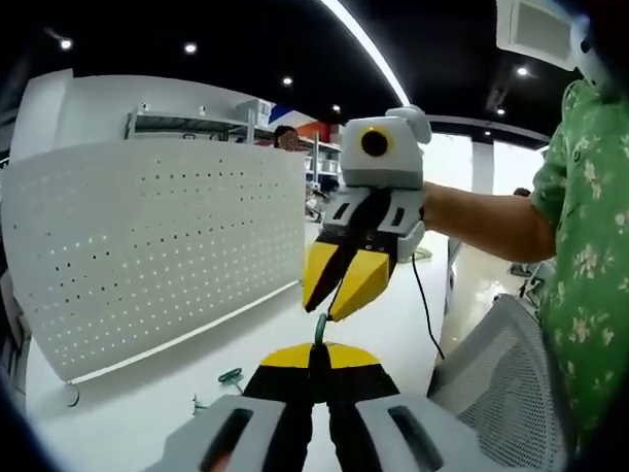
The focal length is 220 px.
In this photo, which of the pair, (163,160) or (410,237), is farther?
(163,160)

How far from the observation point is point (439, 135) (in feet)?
15.179

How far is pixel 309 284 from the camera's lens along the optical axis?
0.426ft

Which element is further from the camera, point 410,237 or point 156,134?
point 156,134

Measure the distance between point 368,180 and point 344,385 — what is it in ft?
0.549

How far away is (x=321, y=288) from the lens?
130 mm

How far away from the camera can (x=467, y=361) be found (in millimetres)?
225

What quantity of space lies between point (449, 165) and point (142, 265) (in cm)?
599.3

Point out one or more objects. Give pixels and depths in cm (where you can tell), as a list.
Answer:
- white perforated mounting plate (155, 247): 29.0 cm
- white table (134, 422)
- spare green hook (230, 378): 27.0 cm
- thin green hook (321, 326)

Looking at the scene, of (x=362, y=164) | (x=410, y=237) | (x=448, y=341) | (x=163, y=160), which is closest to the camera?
(x=410, y=237)

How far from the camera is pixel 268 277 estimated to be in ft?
1.745

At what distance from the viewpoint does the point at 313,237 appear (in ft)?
3.803

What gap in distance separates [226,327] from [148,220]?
26.7 centimetres

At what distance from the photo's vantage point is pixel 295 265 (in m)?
0.621

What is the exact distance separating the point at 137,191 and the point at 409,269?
2.690 ft

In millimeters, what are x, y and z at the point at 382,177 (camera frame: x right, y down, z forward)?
(60, -51, 181)

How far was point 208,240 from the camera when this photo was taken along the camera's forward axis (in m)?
0.379

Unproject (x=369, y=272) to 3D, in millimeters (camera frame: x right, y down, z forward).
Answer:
(31, 21, 120)
